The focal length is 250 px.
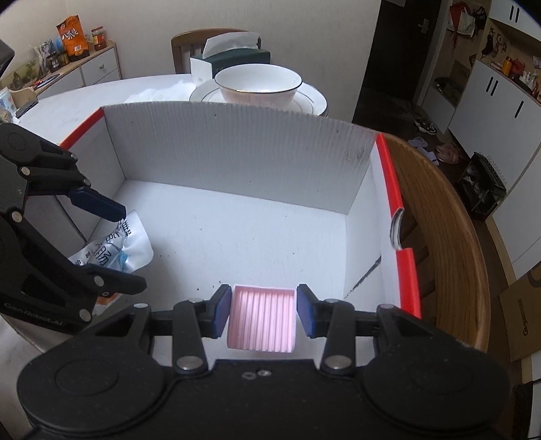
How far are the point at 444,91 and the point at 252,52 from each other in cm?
246.4

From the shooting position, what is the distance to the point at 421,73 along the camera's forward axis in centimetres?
201.2

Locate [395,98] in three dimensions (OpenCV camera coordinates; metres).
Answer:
(1.478, -1.513, 2.311)

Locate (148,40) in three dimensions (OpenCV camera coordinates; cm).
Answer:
(-58.8, -95.7, 89.1)

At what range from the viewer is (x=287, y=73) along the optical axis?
0.30 m

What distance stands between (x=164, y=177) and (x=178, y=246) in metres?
0.09

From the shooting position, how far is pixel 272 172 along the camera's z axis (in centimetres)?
24.1

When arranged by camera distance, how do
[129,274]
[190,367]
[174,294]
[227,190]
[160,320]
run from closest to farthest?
[190,367] < [160,320] < [129,274] < [174,294] < [227,190]

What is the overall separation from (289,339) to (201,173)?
19.4cm

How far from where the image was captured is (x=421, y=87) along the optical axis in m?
2.08

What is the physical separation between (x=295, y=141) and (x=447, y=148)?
7.503 feet

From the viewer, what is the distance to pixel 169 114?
8.05 inches

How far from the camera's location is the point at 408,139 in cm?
181.5

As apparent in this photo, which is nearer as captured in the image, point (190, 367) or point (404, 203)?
point (190, 367)

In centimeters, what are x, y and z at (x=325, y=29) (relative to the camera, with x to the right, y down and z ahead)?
(26.5, -89.7, 83.4)

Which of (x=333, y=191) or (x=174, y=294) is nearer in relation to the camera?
(x=174, y=294)

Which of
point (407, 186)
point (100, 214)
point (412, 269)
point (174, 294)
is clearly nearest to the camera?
point (412, 269)

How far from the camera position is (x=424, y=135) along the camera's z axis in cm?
188.5

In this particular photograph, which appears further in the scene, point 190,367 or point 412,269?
point 412,269

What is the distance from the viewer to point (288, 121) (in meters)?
0.20

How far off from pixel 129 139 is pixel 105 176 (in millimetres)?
52

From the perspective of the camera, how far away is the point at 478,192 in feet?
4.47

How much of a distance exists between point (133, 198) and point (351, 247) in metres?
0.24
